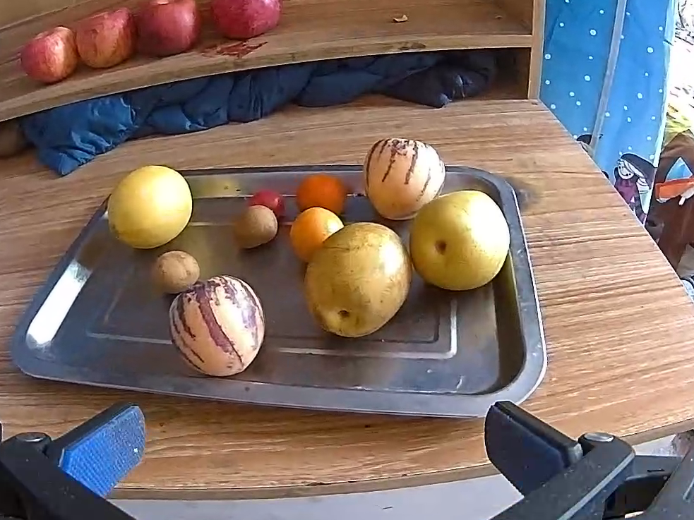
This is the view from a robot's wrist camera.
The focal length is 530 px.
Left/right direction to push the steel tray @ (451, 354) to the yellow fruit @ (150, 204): left.
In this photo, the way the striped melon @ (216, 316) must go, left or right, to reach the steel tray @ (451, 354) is right.
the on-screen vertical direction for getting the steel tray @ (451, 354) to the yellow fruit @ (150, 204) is up
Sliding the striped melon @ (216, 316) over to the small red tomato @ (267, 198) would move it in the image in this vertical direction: up.
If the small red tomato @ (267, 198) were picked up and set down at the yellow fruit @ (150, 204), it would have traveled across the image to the left.
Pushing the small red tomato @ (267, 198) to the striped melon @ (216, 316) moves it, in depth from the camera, closer
